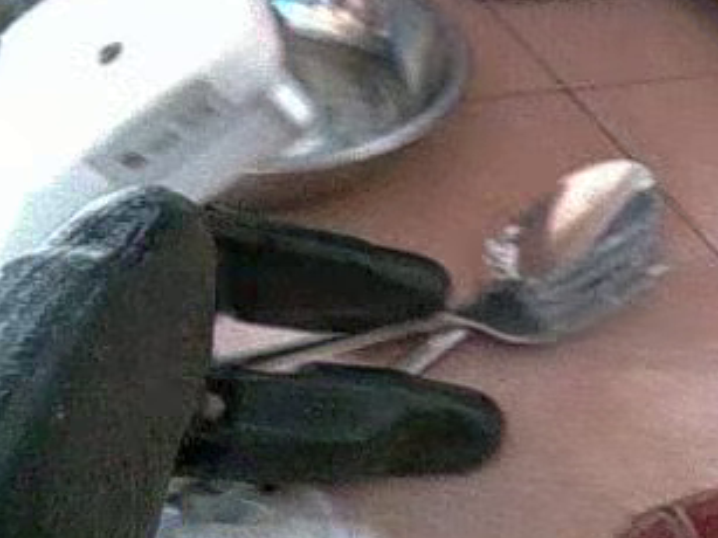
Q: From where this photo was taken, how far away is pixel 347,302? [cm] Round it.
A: 25 cm
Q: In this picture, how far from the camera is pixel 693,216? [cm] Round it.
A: 31 cm
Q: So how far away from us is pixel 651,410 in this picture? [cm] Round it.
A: 25 cm
